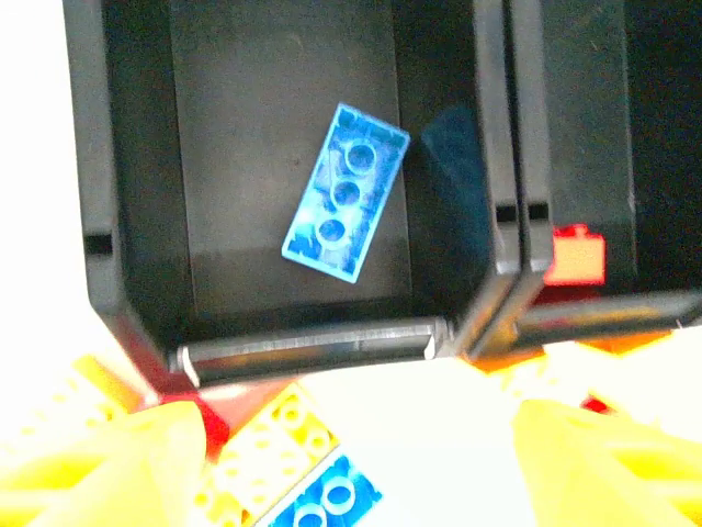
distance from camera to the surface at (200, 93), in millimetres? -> Approximately 185 millimetres.
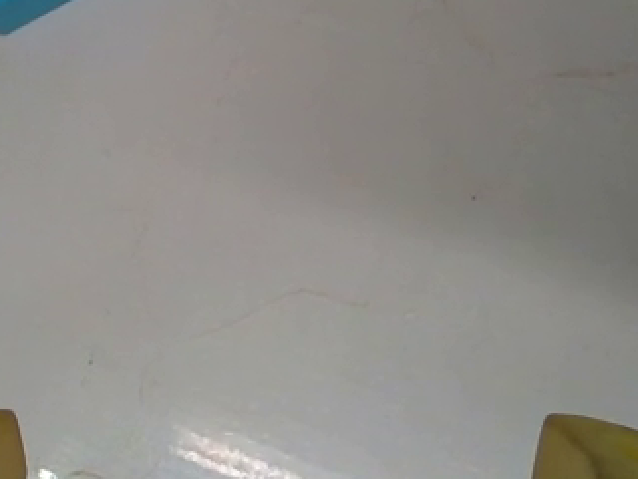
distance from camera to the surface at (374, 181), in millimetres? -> Approximately 217 millimetres.
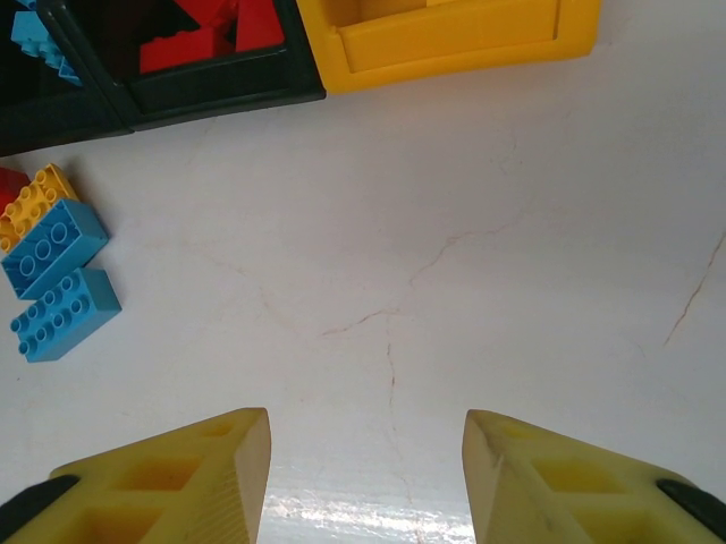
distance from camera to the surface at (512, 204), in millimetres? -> Approximately 214 millimetres.
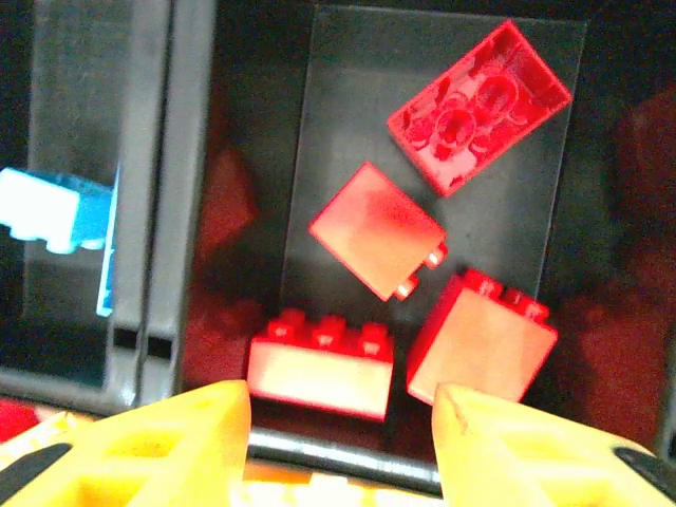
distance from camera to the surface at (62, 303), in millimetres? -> Approximately 187 millimetres.
